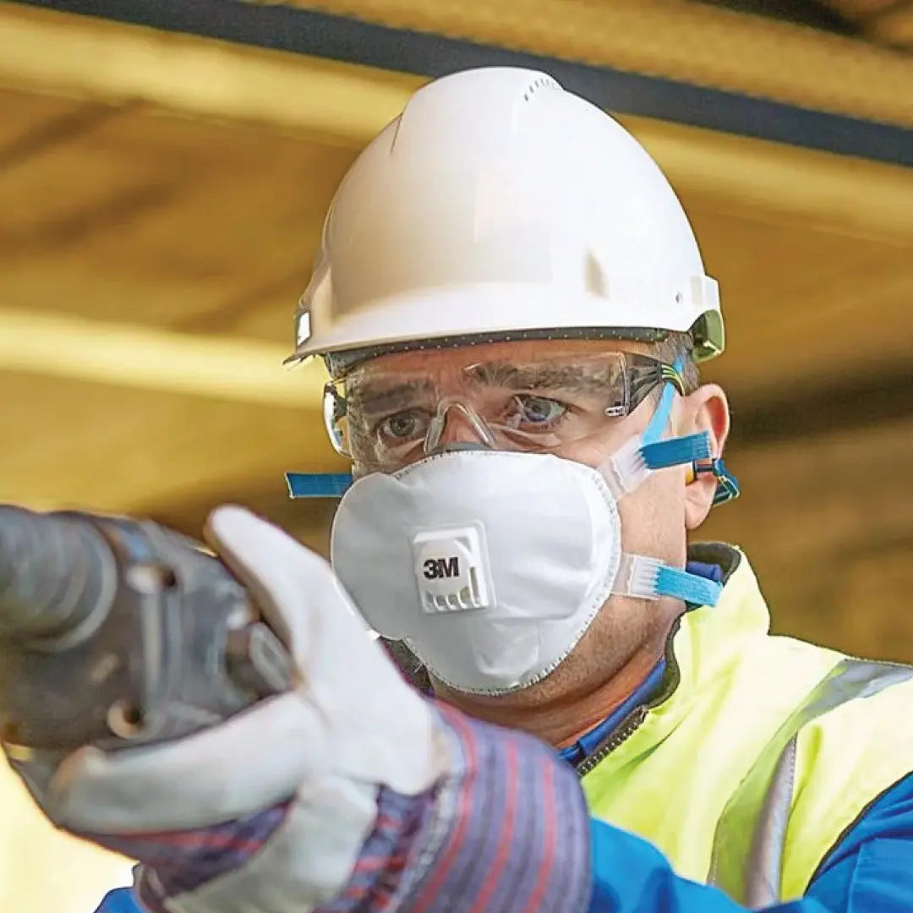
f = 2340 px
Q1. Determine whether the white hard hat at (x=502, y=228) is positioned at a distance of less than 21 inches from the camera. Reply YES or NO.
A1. NO

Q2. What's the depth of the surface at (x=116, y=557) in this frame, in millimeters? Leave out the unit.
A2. 761

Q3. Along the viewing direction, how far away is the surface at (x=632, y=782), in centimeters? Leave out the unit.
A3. 111.7

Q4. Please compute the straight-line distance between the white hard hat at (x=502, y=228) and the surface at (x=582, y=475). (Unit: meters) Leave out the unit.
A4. 0.135

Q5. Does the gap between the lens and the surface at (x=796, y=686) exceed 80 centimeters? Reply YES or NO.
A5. YES

